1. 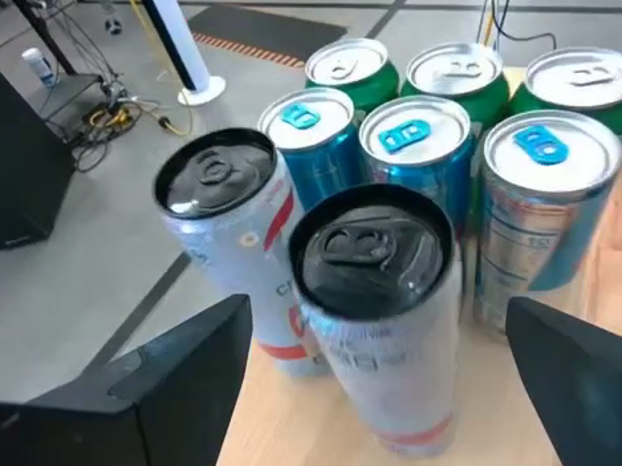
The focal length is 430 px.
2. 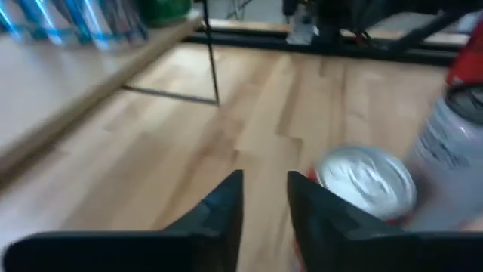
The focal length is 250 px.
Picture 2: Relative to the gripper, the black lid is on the right.
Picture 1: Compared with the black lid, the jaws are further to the right in the image.
